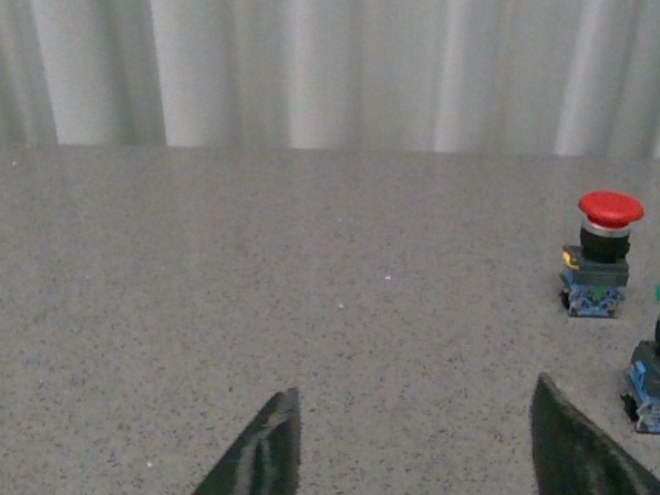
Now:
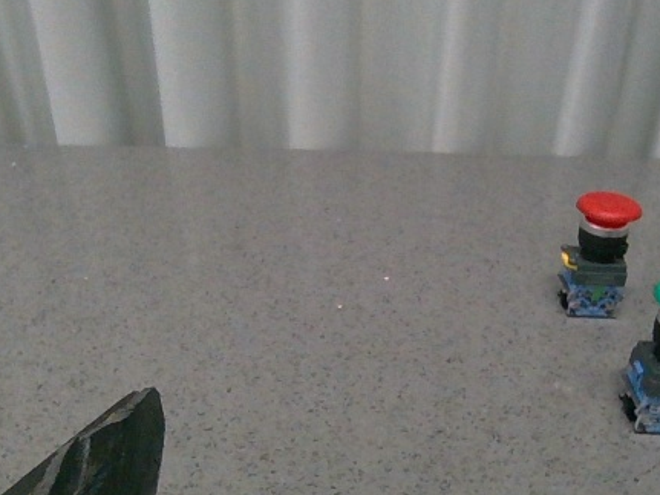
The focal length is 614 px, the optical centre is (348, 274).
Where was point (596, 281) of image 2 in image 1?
[598, 281]
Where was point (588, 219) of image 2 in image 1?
[590, 219]
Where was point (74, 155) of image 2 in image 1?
[75, 154]
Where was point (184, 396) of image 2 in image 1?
[186, 395]
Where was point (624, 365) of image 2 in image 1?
[626, 365]
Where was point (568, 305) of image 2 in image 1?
[570, 305]
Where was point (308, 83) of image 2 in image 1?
[309, 82]
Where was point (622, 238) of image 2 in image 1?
[624, 238]
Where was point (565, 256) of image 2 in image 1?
[567, 256]
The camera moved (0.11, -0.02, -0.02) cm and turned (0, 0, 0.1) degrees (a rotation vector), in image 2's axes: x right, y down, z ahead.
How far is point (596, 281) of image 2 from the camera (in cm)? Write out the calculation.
Same point in image 1: (598, 281)
Lens distortion: small
Without the rotation = (598, 281) rotated by (0, 0, -0.1) degrees = (598, 281)
Parallax in x = 598 - 596 = 2 px, too small to triangulate
Depth by eye ≈ 38.5 cm
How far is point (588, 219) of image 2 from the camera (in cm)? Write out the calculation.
Same point in image 1: (590, 219)
Lens distortion: small
Without the rotation = (590, 219) rotated by (0, 0, -0.1) degrees = (590, 219)
Parallax in x = 590 - 588 = 2 px, too small to triangulate
Depth by eye ≈ 37.4 cm
